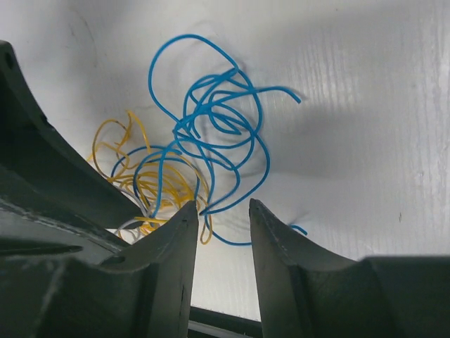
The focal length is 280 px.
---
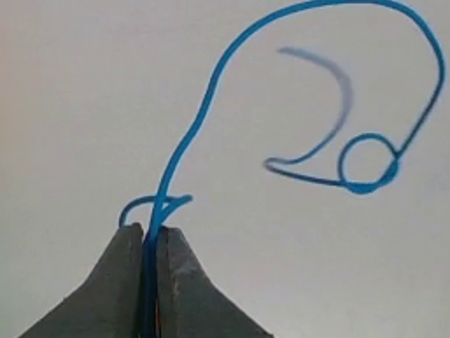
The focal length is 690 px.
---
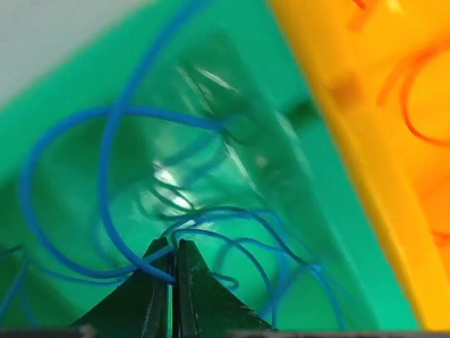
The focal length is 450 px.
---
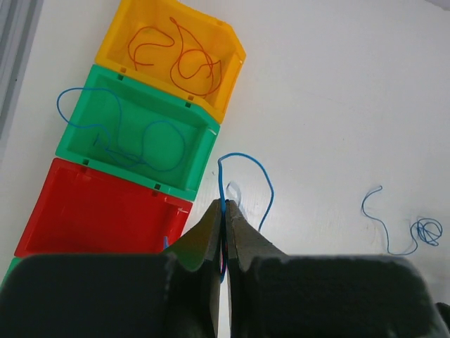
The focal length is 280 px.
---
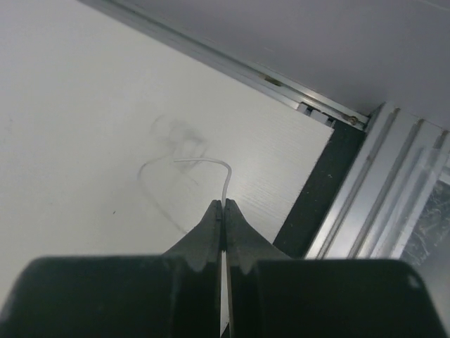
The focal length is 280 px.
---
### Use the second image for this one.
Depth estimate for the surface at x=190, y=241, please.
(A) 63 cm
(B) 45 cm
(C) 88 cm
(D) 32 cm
(B)

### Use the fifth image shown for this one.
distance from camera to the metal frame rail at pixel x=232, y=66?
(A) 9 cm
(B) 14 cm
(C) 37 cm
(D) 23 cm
(C)

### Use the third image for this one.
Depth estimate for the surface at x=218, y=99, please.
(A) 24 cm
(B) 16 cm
(B)

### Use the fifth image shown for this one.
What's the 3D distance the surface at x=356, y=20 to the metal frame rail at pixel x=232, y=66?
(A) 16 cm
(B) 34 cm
(A)

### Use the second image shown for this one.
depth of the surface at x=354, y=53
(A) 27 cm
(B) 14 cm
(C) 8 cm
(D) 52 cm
(D)

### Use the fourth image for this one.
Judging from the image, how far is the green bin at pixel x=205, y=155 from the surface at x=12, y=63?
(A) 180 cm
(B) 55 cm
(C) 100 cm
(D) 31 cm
(D)

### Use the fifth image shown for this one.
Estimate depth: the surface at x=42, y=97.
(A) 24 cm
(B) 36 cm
(B)

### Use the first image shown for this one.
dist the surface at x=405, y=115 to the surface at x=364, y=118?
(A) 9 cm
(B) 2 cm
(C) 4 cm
(B)

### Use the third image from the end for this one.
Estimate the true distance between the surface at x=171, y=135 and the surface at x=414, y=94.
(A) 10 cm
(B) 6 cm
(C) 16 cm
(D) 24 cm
(A)

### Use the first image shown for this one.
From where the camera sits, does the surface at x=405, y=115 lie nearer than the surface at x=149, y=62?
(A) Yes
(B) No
(A)

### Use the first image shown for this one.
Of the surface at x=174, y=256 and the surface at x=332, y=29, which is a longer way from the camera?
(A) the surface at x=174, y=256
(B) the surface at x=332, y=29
(B)

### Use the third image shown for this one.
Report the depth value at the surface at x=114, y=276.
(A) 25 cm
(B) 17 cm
(B)

